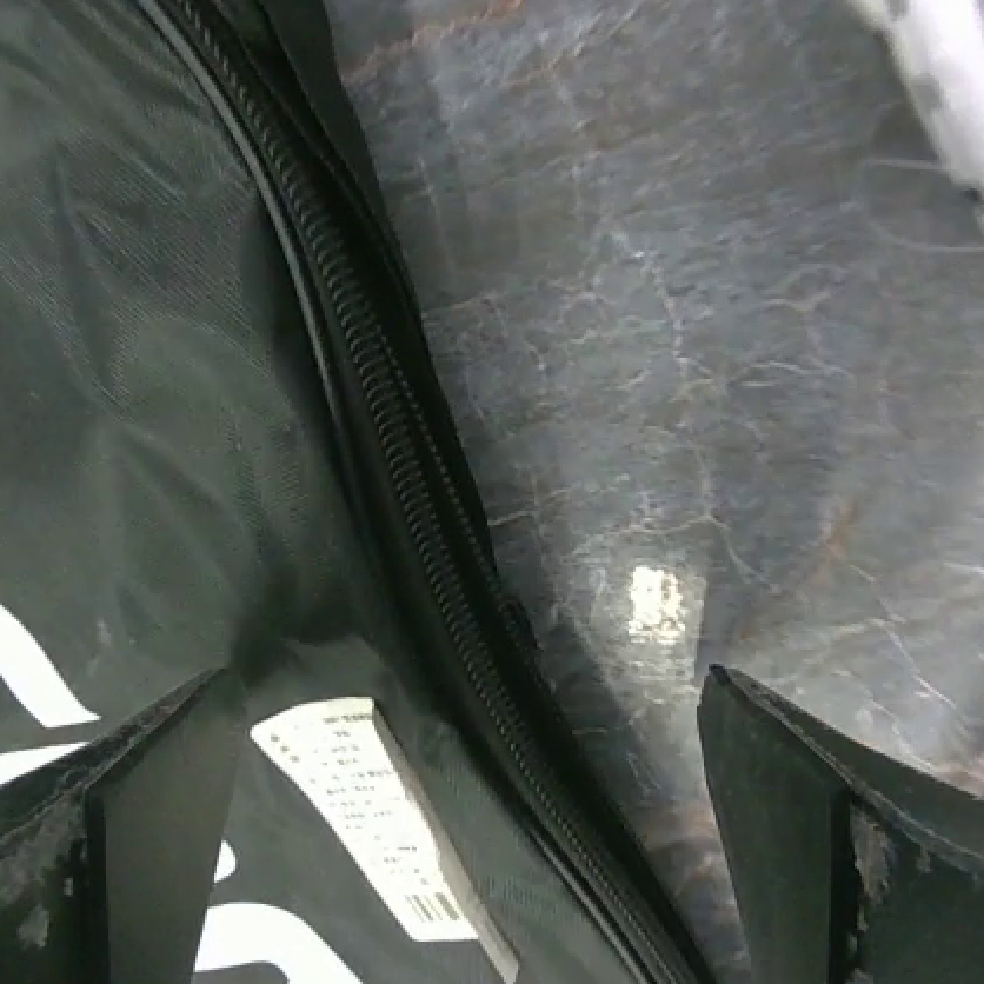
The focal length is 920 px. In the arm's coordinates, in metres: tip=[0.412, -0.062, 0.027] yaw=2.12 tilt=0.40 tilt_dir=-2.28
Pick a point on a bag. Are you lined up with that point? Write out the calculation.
Bag: pixel (114, 559)
Going straight down, the gripper lands at: (471, 695)
Error right in the image ~ -0.062 m
Error up in the image ~ 0.018 m
Image right, in the arm's axes = (cos(yaw), sin(yaw)) = (cos(2.12), sin(2.12)) = (-0.522, 0.853)
Image up, in the arm's axes = (-sin(yaw), cos(yaw)) = (-0.853, -0.522)
Move = error right * image right + error up * image up = -0.062 * (-0.522, 0.853) + 0.018 * (-0.853, -0.522) = (0.017, -0.062) m
New position = tip + move = (0.412, -0.062) + (0.017, -0.062) = (0.429, -0.124) m
Length of the move = sqrt(0.017**2 + (-0.062)**2) = 0.064 m
Lined up (within 0.02 m)? 0.064 >= 0.02, so no
